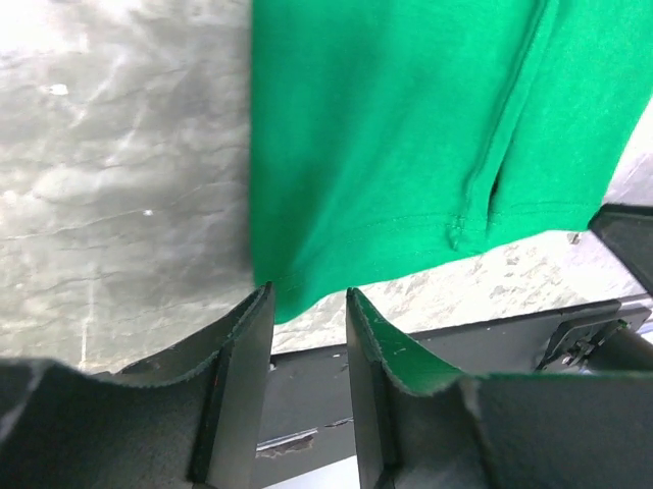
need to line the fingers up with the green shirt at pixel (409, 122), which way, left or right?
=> right
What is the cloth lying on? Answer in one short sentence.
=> The cloth is lying on a grey and white, marble-like surface.
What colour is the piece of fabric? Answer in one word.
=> Green
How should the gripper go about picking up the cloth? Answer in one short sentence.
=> Pinch the edge of the cloth gently between the two fingers and lift it slowly so it doesn't slip or snag.
